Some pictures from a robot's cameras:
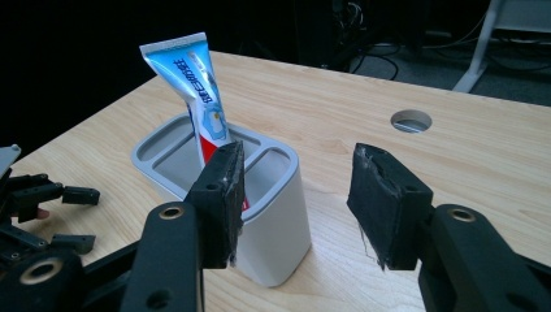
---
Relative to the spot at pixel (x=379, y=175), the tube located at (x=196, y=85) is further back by 13 centimeters.
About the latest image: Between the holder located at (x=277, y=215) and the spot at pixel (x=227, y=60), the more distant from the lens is the spot at pixel (x=227, y=60).
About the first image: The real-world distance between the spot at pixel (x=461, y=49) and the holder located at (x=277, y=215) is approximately 194 centimeters.
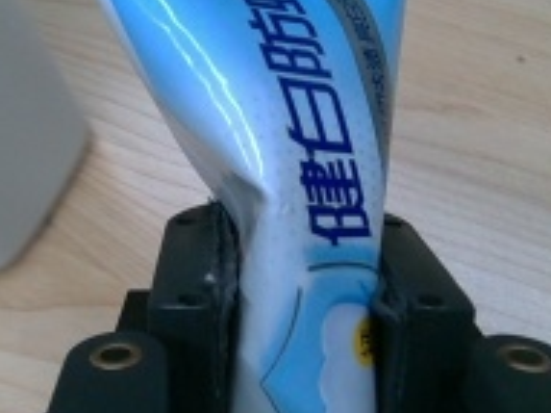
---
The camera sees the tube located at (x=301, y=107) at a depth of 9 centimeters.
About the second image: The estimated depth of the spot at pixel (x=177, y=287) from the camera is 8 centimeters.
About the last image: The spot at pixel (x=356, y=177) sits 9 centimeters from the camera.
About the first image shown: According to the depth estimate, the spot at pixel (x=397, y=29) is 162 centimeters from the camera.
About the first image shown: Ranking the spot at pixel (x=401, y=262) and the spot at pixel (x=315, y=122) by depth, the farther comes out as the spot at pixel (x=315, y=122).
